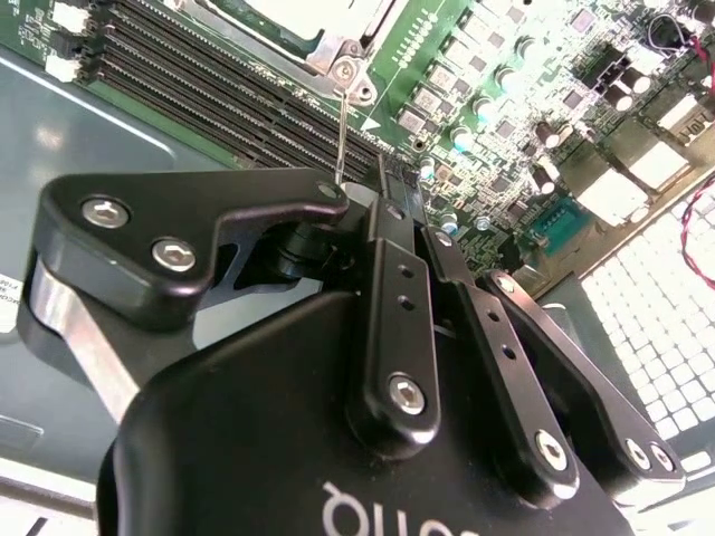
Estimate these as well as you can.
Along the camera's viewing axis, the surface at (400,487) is 6 centimeters out.
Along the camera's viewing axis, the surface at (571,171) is 19 centimeters out.
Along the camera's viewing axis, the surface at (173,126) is 20 centimeters out.
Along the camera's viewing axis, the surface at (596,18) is 16 centimeters out.
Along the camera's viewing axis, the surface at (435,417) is 7 centimeters out.
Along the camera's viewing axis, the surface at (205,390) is 6 centimeters out.
